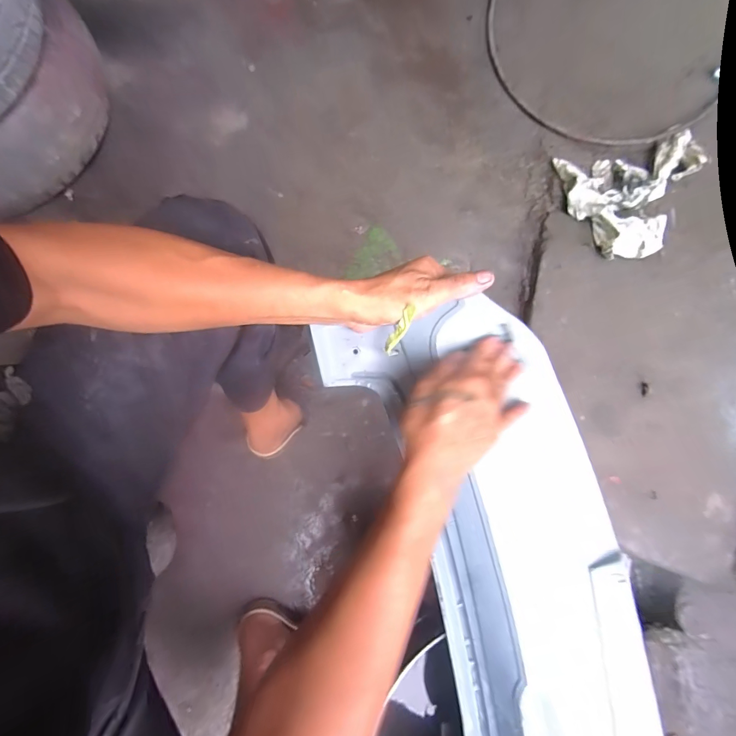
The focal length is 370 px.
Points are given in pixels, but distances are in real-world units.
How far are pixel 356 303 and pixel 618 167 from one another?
0.92 metres

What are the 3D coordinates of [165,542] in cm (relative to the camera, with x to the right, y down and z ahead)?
(-36.3, 31.2, 65.8)

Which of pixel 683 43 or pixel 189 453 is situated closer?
pixel 189 453

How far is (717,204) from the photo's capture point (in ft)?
3.07

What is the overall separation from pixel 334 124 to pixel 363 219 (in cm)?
25.9

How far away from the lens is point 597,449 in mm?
756

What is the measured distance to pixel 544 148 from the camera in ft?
3.00

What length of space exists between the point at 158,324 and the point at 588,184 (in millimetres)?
960

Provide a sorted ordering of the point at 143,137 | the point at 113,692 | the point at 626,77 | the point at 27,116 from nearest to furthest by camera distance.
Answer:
1. the point at 113,692
2. the point at 27,116
3. the point at 143,137
4. the point at 626,77

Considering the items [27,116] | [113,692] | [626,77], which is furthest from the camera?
[626,77]

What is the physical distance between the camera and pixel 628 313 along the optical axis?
0.81 metres

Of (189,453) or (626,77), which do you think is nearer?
(189,453)

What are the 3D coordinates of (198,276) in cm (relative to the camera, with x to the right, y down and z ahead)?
(-14.1, -7.6, 30.6)

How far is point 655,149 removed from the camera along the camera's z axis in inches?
35.37

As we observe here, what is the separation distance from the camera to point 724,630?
29.48 inches

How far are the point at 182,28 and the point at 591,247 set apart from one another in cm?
114.7

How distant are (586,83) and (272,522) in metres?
1.28

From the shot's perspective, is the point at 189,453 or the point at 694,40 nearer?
the point at 189,453

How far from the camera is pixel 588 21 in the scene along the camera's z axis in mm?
954

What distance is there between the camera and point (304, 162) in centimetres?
88.3

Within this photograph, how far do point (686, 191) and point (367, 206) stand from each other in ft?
2.61

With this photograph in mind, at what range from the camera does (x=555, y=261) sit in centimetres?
83.2

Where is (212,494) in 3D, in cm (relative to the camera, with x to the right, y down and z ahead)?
(-31.0, 25.2, 73.4)
